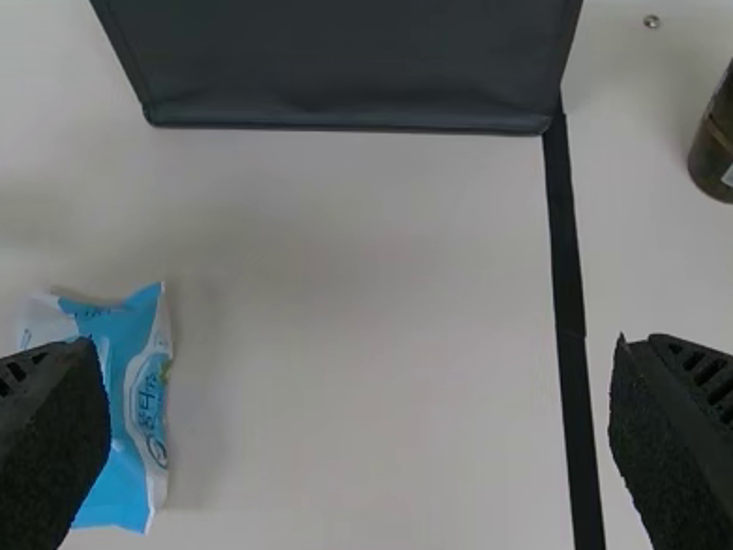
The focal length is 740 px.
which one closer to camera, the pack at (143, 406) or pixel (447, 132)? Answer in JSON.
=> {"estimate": "pack at (143, 406)"}
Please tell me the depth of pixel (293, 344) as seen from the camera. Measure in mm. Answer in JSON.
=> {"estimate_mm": 470}
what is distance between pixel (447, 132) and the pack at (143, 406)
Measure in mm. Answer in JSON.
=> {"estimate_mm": 282}
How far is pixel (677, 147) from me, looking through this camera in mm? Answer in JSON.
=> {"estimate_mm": 531}
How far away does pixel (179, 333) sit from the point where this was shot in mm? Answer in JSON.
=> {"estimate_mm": 478}
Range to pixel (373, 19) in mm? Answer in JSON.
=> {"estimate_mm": 461}
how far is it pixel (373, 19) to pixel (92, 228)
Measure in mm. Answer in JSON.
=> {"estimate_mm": 236}
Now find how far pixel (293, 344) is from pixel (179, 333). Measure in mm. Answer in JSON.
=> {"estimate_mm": 74}
